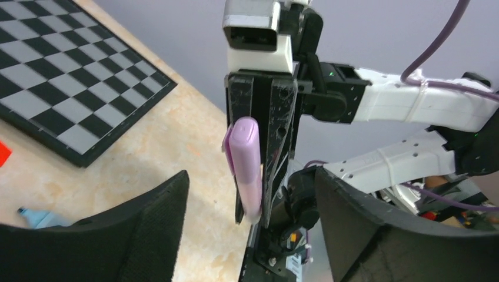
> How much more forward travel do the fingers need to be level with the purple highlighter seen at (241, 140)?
9 mm
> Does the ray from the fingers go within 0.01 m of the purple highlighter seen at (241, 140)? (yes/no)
no
